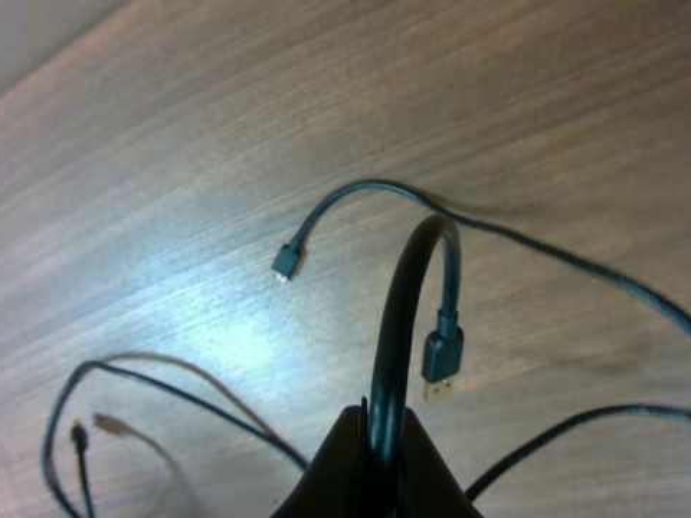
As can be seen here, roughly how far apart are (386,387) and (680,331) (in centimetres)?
26.4

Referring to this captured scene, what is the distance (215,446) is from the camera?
1.261 feet

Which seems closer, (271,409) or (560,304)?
(560,304)

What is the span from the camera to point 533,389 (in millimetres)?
291

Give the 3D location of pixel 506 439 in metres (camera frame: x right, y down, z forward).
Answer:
(0.106, 0.119, 0.298)

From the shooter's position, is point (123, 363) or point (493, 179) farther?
point (123, 363)

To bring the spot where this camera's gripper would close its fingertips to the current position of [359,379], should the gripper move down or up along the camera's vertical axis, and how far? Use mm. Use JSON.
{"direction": "down", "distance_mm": 52}

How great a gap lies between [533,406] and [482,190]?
0.470 feet

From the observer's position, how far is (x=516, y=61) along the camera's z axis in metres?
0.289

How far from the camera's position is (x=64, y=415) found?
44.5 cm

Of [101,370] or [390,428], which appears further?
[101,370]

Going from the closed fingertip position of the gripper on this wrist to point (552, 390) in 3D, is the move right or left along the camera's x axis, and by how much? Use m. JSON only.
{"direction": "right", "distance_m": 0.125}

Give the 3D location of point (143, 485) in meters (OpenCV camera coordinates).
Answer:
(-0.172, 0.195, 0.413)

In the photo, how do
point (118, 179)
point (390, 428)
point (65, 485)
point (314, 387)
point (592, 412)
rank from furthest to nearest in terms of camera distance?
point (65, 485)
point (118, 179)
point (314, 387)
point (592, 412)
point (390, 428)

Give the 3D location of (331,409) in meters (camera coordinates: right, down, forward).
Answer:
(-0.009, 0.110, 0.344)

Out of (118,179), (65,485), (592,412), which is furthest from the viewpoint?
(65,485)

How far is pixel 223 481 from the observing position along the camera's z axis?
382mm

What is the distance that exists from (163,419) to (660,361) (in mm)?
374

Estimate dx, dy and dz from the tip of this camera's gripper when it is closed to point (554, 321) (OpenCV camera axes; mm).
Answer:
(126, 5, 191)

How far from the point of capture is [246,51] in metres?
0.363

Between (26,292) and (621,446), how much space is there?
0.510 metres

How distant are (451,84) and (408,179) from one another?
6.9 cm

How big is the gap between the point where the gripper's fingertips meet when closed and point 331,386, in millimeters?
256

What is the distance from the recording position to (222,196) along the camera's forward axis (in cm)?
37.5

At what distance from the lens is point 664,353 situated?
0.861 feet

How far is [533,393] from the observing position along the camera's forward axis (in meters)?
0.291

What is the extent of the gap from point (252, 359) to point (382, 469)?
1.015ft
